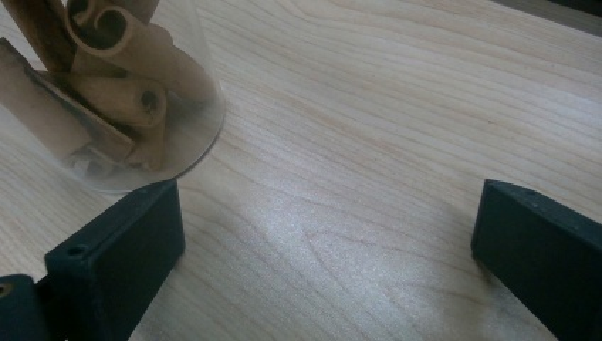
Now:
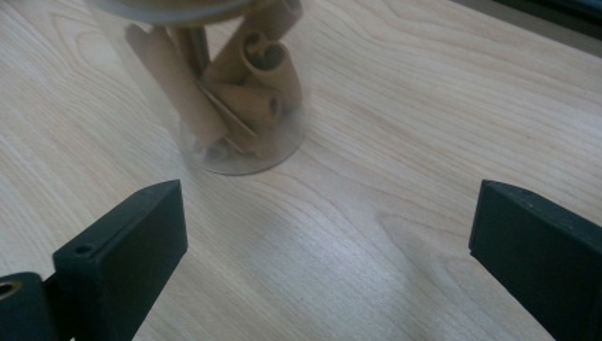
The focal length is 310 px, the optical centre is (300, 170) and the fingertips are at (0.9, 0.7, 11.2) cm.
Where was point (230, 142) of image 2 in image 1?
[97, 152]
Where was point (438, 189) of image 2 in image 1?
[381, 194]
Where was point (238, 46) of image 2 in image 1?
[64, 19]
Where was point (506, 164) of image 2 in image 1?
[464, 156]
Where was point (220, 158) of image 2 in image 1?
[106, 173]
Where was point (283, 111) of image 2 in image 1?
[175, 107]
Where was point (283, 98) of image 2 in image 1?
[168, 90]
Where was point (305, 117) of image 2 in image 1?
[219, 113]
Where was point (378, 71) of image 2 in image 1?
[311, 54]
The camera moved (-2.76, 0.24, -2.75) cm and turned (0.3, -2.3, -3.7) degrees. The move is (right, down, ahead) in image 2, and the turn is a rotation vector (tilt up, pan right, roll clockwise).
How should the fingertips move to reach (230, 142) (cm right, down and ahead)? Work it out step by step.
Same point in image 1: (97, 152)
Lens distortion: small
Without the rotation = (97, 152) rotated by (-0.3, 2.3, 3.7) degrees = (116, 142)
Parallax in x = 116 − 230 = -114 px
Pixels from centre = 116 − 300 = -184 px
Depth = (focal length × move right − pixels from centre × move ahead) ÷ parallax = (310 × (-2.76) − (-184) × (-2.75)) ÷ (-114) = (-855.6 − 506) ÷ (-114) = -1361.6 ÷ (-114) = 11.9 cm
Right of the camera = (x − centre x) × depth ÷ focal length = (230 − 300) × 11.9 ÷ 310 = -2.7 cm
Down from the camera = (y − centre y) × depth ÷ focal length = (142 − 170) × 11.9 ÷ 310 = -1.1 cm
From the fingertips = (right, down, depth) − fingertips = (-2.7, -1.1, 11.9) − (0.9, 0.7, 11.2) = (-3.6, -1.8, 0.7) cm
Between the fingers? maybe
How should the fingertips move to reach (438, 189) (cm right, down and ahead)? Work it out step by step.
Same point in image 1: (381, 194)
Lens distortion: small
Without the rotation = (381, 194) rotated by (-0.3, 2.3, 3.7) degrees = (393, 202)
Parallax in x = 393 − 438 = -45 px
Pixels from centre = 393 − 300 = 93 px
Depth = (focal length × move right − pixels from centre × move ahead) ÷ parallax = (310 × (-2.76) − 93 × (-2.75)) ÷ (-45) = (-855.6 − (-255.75)) ÷ (-45) = -599.85 ÷ (-45) = 13.3 cm
Right of the camera = (x − centre x) × depth ÷ focal length = (438 − 300) × 13.3 ÷ 310 = 5.9 cm
Down from the camera = (y − centre y) × depth ÷ focal length = (189 − 170) × 13.3 ÷ 310 = 0.8 cm
From the fingertips = (right, down, depth) − fingertips = (5.9, 0.8, 13.3) − (0.9, 0.7, 11.2) = (5.0, 0.1, 2.1) cm
Between the fingers? no
